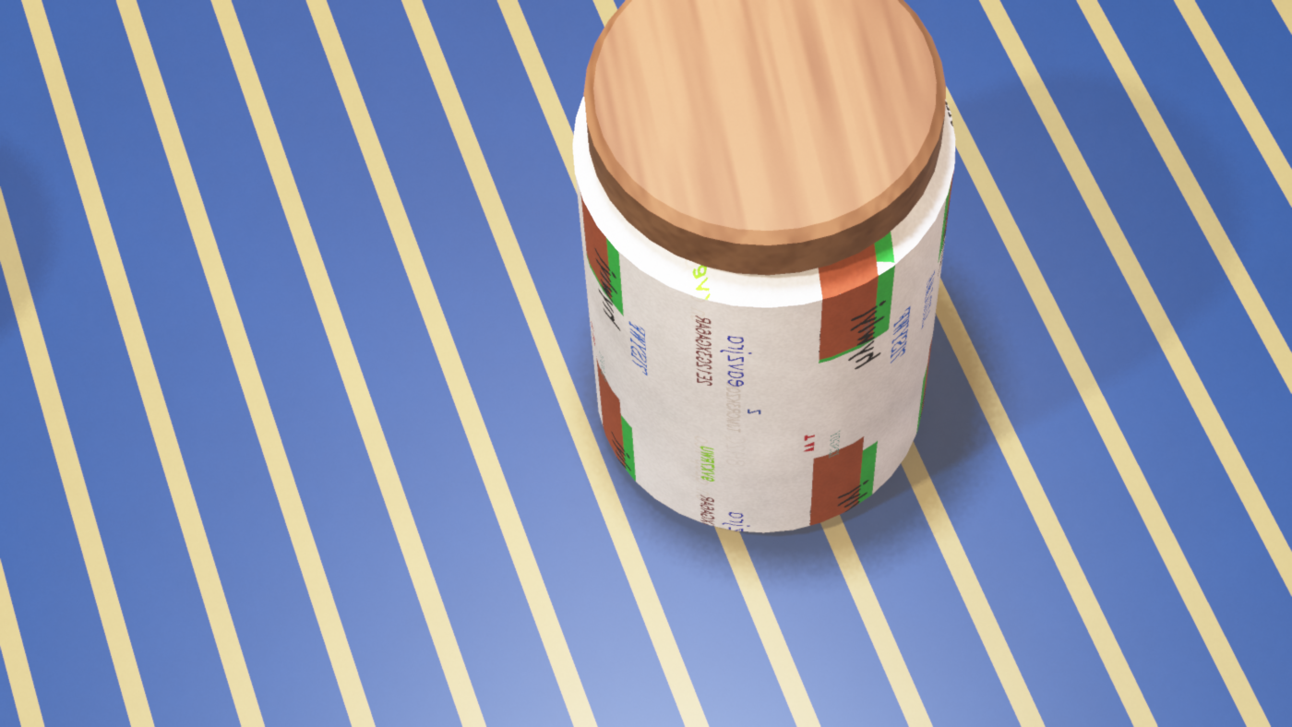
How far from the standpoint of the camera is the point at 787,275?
0.517m

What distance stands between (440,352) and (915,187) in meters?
0.165

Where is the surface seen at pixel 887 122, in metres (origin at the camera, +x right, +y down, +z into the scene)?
(0.047, -0.047, 0.515)

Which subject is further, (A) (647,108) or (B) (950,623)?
(B) (950,623)

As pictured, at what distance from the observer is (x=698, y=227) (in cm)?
50.6

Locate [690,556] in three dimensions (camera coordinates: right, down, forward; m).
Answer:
(0.010, 0.044, 0.612)

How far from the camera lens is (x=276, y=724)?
1.953 feet

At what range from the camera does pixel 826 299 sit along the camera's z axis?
1.705ft

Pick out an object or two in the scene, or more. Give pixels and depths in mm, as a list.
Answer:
- jar [762, 248]: 506 mm

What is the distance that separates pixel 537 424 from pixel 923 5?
0.155 meters

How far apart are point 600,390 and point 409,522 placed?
0.056 metres

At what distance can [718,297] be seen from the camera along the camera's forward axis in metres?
0.519

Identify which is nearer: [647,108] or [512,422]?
[647,108]

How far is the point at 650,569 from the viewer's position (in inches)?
24.05

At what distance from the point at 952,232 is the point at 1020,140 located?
32 millimetres

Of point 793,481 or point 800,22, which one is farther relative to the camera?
point 793,481

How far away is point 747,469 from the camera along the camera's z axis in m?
0.580

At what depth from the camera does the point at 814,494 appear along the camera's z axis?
0.595 m
